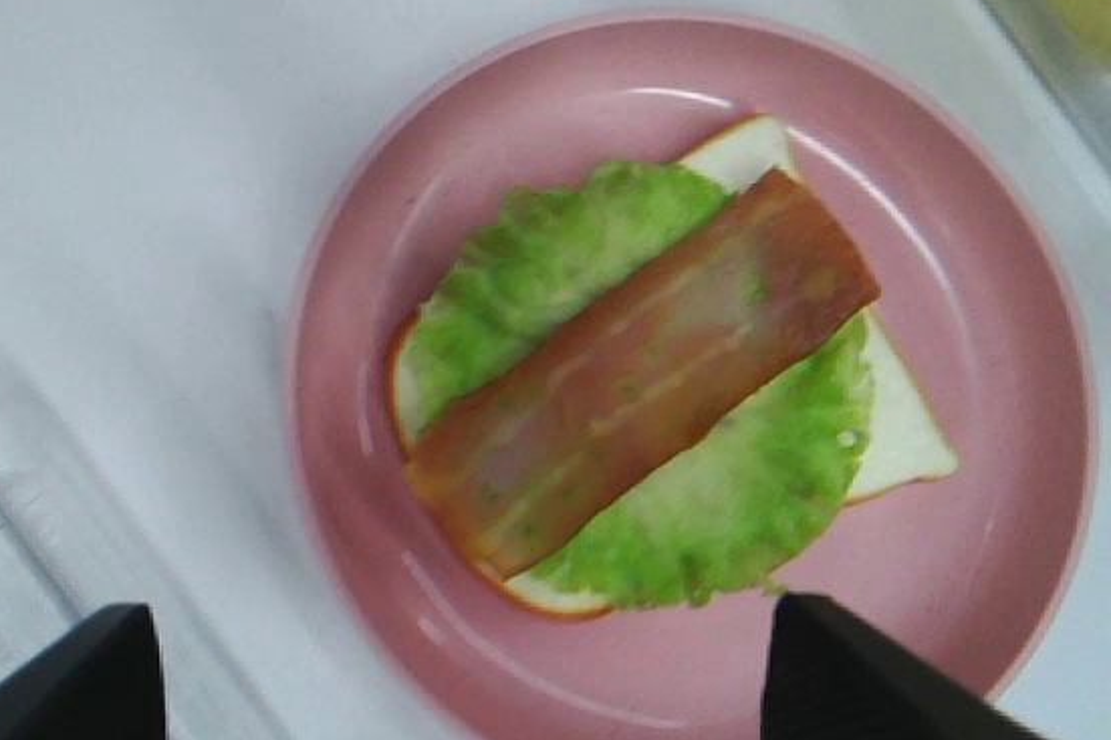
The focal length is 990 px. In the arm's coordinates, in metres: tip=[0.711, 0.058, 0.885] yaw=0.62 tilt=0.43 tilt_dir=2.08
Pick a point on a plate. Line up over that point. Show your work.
Plate: pixel (630, 704)
Where the gripper would land: (422, 558)
Error right in the image ≈ 0.057 m
Error up in the image ≈ -0.039 m
Image right, in the arm's axes = (cos(yaw), sin(yaw)) = (cos(0.62), sin(0.62)) = (0.814, 0.581)
Image up, in the arm's axes = (-sin(yaw), cos(yaw)) = (-0.581, 0.814)
Move = error right × image right + error up × image up = 0.057 × (0.814, 0.581) + (-0.039) × (-0.581, 0.814) = (0.069, 0.001) m
New position = tip + move = (0.711, 0.058) + (0.069, 0.001) = (0.780, 0.059) m
Length of the move = √(0.069² + 0.001²) = 0.069 m
Lined up before the move (within 0.02 m)? 0.069 ≥ 0.02, so no
